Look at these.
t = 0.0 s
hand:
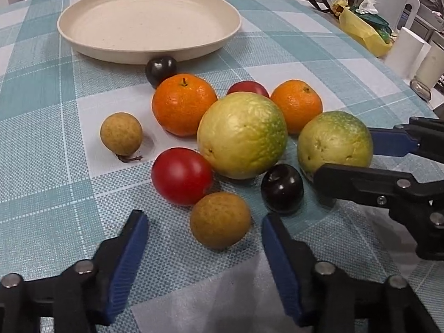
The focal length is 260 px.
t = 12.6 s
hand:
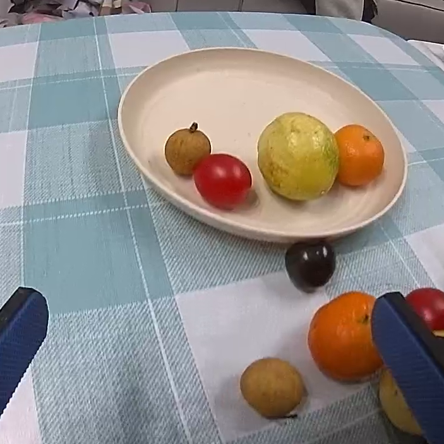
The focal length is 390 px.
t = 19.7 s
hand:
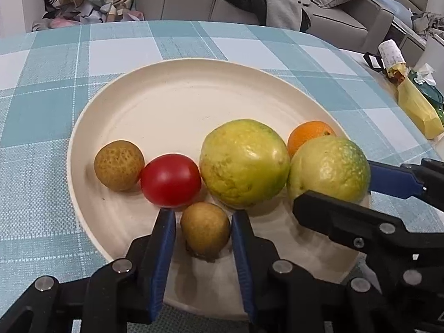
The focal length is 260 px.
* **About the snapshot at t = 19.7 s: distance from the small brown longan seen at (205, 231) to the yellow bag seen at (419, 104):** 73cm
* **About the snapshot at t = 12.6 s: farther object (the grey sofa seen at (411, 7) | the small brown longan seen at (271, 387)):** The grey sofa
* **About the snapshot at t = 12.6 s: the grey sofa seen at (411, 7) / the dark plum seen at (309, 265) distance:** 150cm
